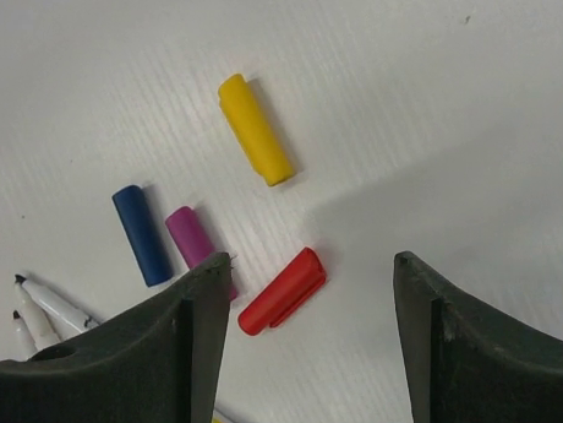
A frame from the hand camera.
Question: What length does the yellow cap at (255, 129) have?
Answer: 4.2 cm

Question: Find the true width of the yellow cap at (255, 129).
Answer: 1.3 cm

Question: How far apart, point to point, are the red cap at (283, 289) and the yellow cap at (255, 129)?
Answer: 6.0 cm

